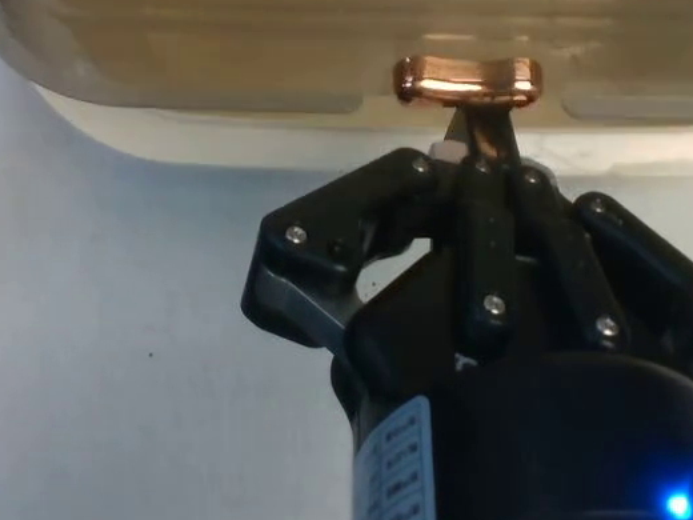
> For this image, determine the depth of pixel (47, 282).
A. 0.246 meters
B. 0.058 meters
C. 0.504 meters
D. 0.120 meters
C
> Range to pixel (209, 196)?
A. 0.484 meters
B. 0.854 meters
A
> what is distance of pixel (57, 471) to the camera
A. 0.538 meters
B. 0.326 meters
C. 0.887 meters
A
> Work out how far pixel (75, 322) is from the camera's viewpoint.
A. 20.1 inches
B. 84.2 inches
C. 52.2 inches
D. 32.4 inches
A
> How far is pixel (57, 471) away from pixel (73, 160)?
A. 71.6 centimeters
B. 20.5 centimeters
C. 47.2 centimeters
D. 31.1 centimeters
B
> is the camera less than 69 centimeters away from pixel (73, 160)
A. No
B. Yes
B
